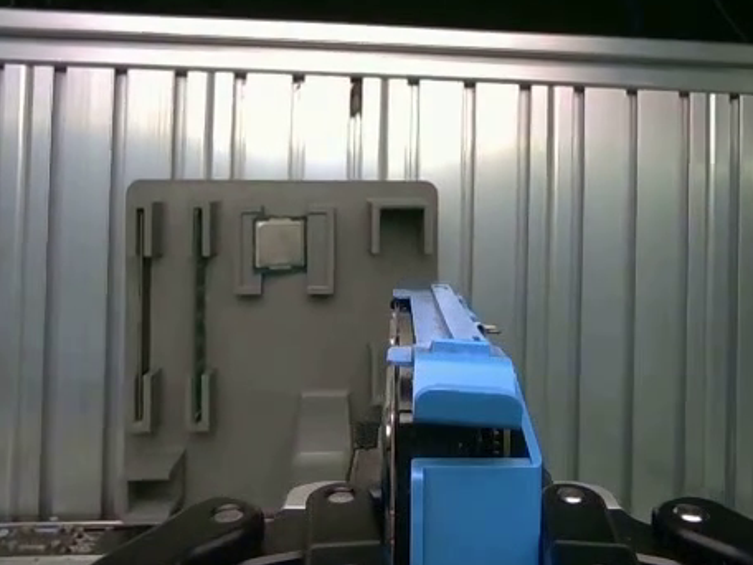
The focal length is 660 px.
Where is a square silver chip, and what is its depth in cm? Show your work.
Pixel: (279, 235)
Edge pixels: (279, 218), (279, 270)
Size in pixels = 270 - 218 = 52 px
True size ~ 3.4 cm
Depth = focal length * true size / size in pixels = 660 * 3.4 / 52 = 43.2 cm
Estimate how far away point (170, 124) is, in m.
0.444
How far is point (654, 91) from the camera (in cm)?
47.8
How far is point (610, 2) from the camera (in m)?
1.352
